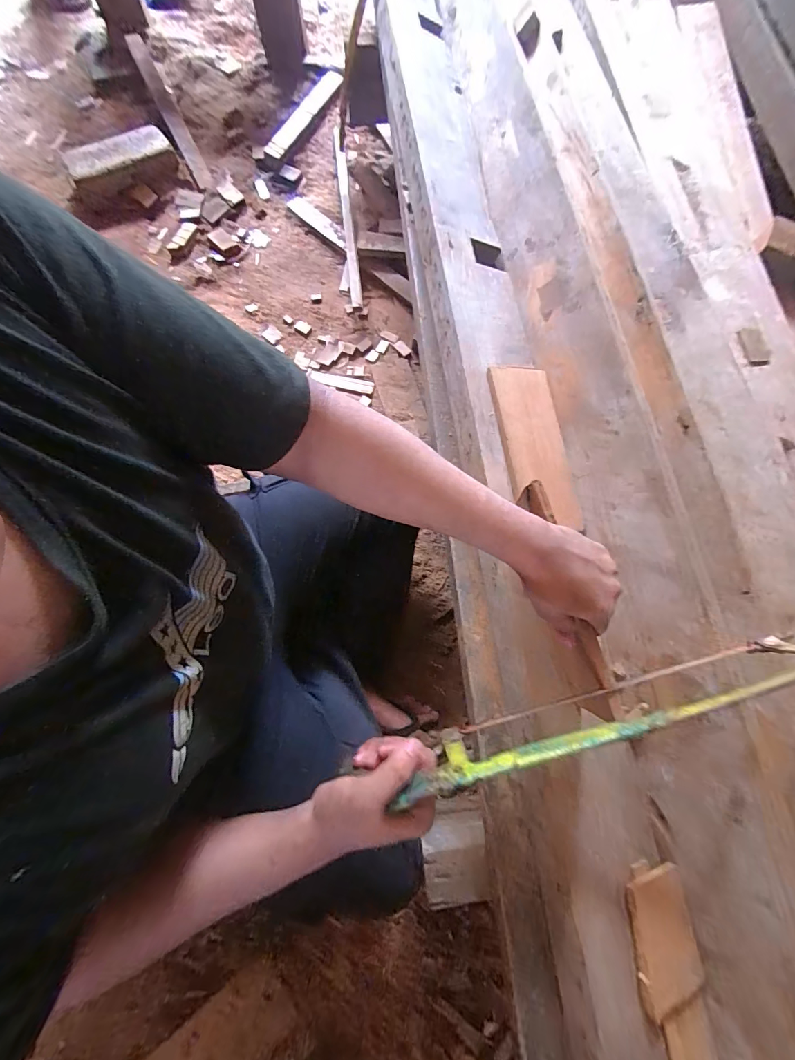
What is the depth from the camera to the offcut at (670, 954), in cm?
43.6
